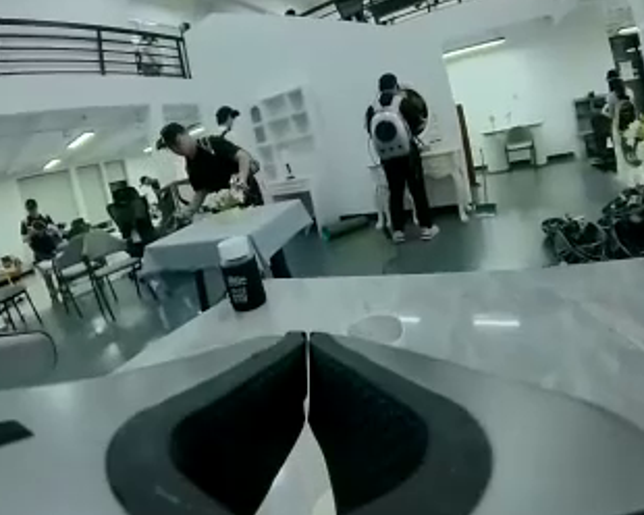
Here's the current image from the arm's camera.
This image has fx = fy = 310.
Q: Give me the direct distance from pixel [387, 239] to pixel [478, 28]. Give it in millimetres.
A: Roughly 3634 millimetres in a straight line.
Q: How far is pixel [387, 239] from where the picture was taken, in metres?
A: Roughly 3.170 metres from the viewpoint.
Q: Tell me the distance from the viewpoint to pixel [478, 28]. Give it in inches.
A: I'd estimate 142.4 inches.
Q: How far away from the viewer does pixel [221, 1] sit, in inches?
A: I'd estimate 202.6 inches.
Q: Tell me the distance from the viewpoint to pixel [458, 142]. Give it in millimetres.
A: Somewhere near 3171 millimetres.
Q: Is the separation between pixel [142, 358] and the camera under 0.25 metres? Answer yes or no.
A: no
